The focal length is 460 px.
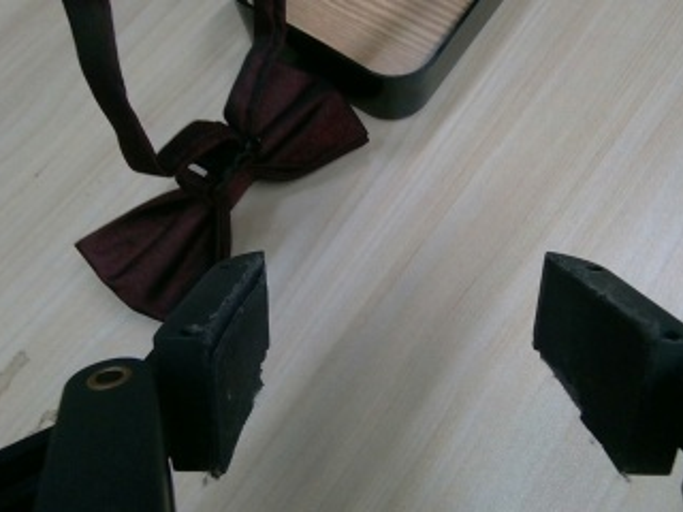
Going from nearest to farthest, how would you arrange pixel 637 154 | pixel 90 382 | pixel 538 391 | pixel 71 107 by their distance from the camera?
pixel 90 382 < pixel 538 391 < pixel 637 154 < pixel 71 107

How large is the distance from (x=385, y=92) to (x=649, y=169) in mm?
117

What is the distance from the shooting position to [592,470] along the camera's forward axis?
16.0cm

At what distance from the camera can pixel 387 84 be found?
7.03 inches

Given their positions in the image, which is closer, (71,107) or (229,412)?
(229,412)

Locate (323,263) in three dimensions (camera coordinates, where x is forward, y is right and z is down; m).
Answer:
(0.189, -0.007, 0.003)

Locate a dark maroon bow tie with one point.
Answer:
(220,178)

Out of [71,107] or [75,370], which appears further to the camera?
[71,107]

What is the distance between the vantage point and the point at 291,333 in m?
0.182

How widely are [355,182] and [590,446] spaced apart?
0.135 meters

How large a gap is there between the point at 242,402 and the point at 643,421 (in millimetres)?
66

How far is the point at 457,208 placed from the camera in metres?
0.191

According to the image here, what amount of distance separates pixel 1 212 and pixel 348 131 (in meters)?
0.154

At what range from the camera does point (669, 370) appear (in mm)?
66

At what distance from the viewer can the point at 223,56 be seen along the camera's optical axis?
0.721ft

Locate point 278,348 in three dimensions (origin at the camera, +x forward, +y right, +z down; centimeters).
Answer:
(18.1, -2.4, 3.6)

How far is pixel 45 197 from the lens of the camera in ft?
0.677

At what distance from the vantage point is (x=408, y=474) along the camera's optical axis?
0.542ft
